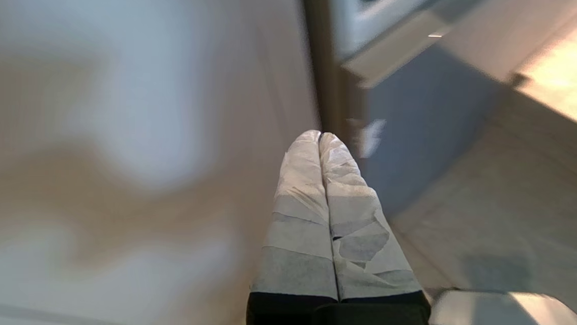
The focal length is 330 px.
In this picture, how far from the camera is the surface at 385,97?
0.520 m

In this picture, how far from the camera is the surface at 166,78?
0.333 m

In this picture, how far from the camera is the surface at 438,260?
1.084 m

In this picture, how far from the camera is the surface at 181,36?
0.314 m

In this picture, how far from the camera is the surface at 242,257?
0.750 m

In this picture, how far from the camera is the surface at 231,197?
0.559 m

